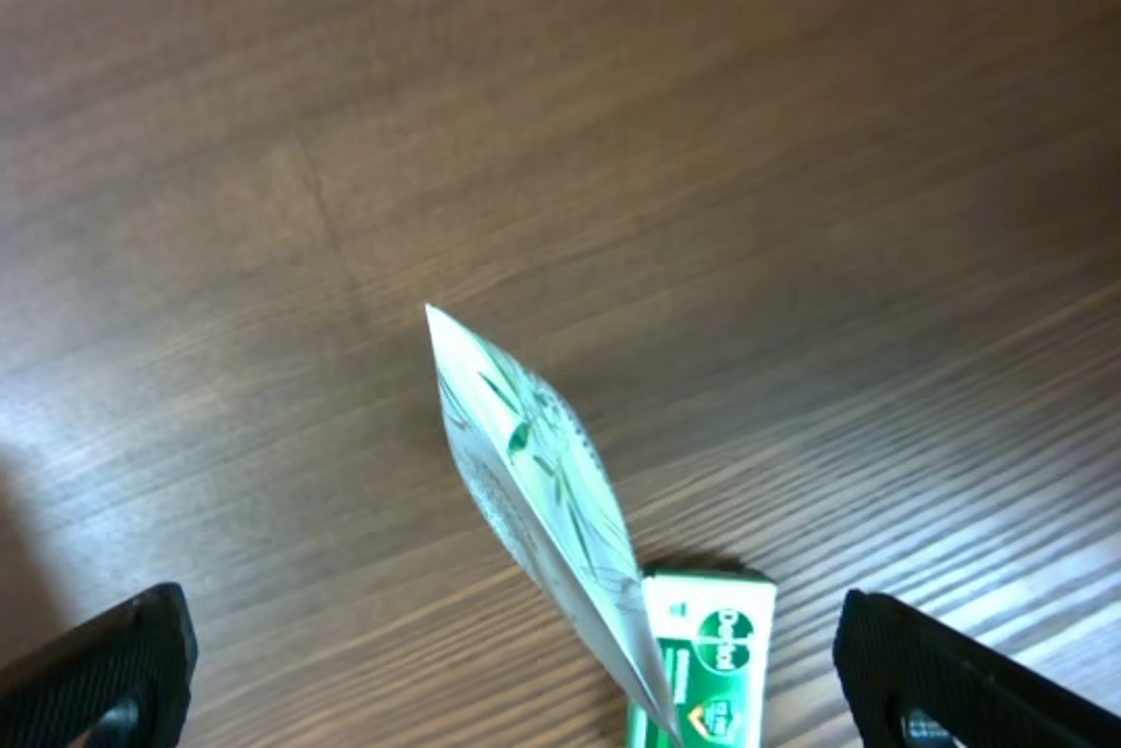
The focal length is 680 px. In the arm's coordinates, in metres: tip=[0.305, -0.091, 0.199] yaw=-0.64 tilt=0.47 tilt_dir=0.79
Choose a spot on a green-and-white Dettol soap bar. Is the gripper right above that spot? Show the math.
Green-and-white Dettol soap bar: at (711, 605)
Going straight down, the gripper lands at: (499, 463)
Offset right in the image: about 0.090 m
Offset up in the image: about -0.057 m
Image right, in the arm's axes = (cos(yaw), sin(yaw)) = (cos(-0.64), sin(-0.64)) = (0.802, -0.597)
Image up, in the arm's axes = (-sin(yaw), cos(yaw)) = (0.597, 0.802)
Move = offset right * image right + offset up * image up = 0.090 * (0.802, -0.597) + (-0.057) * (0.597, 0.802) = (0.038, -0.099) m
New position = tip + move = (0.305, -0.091) + (0.038, -0.099) = (0.343, -0.190) m
Distance to move = sqrt(0.038^2 + (-0.099)^2) = 0.106 m
Lined up (within 0.02 m)? 0.106 >= 0.02, so no
